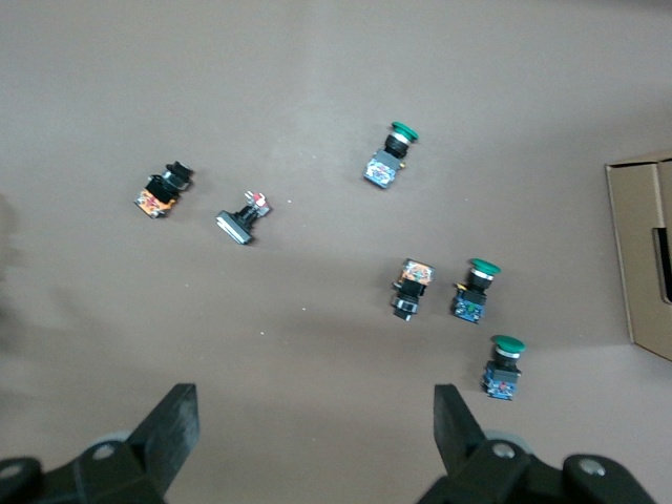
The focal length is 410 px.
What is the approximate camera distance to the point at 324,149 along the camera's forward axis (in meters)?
0.520

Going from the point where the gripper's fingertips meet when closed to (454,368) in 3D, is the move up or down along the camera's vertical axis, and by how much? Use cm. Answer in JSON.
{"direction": "down", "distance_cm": 9.5}

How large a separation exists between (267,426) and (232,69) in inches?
18.91

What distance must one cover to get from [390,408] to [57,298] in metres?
0.484

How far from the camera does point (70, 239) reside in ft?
1.786

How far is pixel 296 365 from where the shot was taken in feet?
1.823

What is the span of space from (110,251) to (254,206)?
212 mm

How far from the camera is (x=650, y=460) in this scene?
1.824 feet

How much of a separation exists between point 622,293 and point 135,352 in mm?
661

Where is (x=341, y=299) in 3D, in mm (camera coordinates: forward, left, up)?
(543, -4, -61)

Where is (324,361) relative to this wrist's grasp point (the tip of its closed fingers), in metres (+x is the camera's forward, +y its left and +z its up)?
(0.390, 0.008, -0.088)

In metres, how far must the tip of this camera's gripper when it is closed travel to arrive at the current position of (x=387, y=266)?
0.382

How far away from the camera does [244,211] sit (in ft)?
1.686

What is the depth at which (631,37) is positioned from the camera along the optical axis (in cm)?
49.3

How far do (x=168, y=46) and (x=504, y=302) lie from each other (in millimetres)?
545

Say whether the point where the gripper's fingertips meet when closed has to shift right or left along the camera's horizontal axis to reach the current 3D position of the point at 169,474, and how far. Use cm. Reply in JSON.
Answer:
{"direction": "left", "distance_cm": 4.4}

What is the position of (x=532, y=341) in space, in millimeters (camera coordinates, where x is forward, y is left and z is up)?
(541, -260, -118)

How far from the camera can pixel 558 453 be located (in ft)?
1.834

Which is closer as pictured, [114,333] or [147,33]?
[147,33]

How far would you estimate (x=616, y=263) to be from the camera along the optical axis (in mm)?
526

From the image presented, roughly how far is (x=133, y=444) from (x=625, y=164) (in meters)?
0.562

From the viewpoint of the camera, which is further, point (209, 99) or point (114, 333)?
point (114, 333)

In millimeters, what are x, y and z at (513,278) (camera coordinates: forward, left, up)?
(532, -230, -33)

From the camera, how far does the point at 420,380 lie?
0.553 m

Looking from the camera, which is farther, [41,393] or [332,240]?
[41,393]
